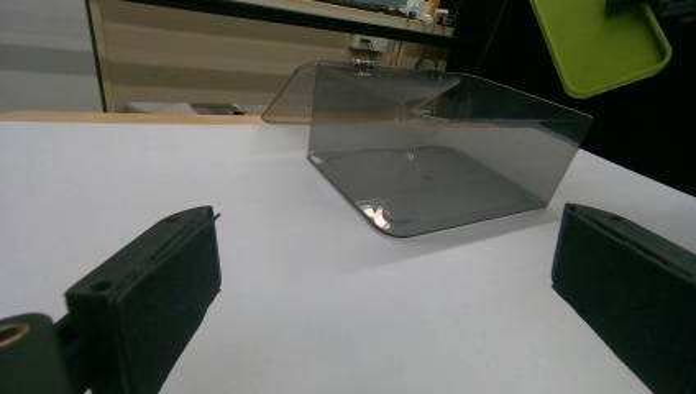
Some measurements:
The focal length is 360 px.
Query: Is point (100, 168) nearer the camera than point (204, 48), or is it the reverse?
Result: Point (100, 168).
Query: I want to know how far point (360, 353) is from the camera. (in centimetres) Say it as you would aloud.
Result: Eighteen centimetres.
Query: how far past point (663, 371) is point (173, 123), depth-wise
(in centimetres) Say it as you would aloud.
Result: Thirty-three centimetres.
Query: How far would I have to move to get from point (663, 371) to point (100, 168) in a straight line? (in centimetres) Say it as you would aloud.
Result: Thirty-five centimetres.
